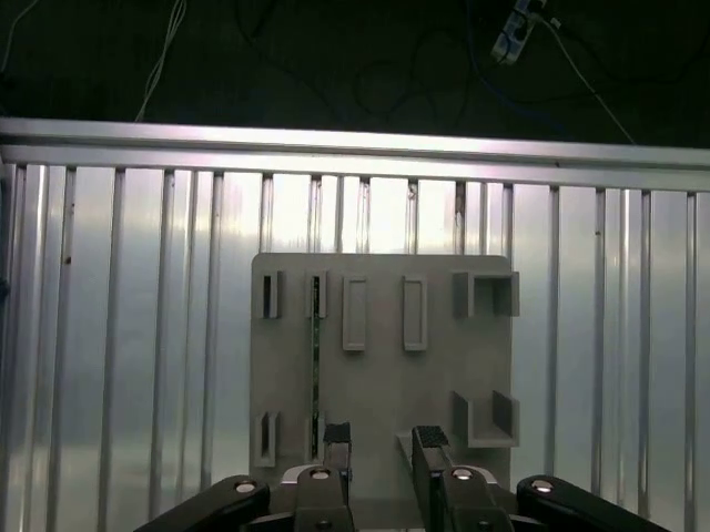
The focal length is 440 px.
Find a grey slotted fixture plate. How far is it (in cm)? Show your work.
Location: (415, 326)
Edge pixels: (251, 382), (509, 382)
Span in pixels = 509 - 251 = 258 px
Physical span ≈ 20.5 cm
Depth = focal length · physical span / span in pixels = 440 · 20.5 / 258 = 35.0 cm
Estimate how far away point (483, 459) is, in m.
0.346
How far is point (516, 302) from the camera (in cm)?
31.6
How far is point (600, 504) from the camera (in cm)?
10.0
